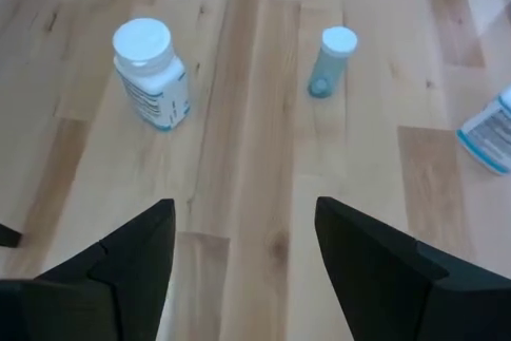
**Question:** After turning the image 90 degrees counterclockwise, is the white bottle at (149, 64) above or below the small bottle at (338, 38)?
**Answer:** Below.

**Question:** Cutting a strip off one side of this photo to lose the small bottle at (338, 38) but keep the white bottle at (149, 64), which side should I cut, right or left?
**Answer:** Right.

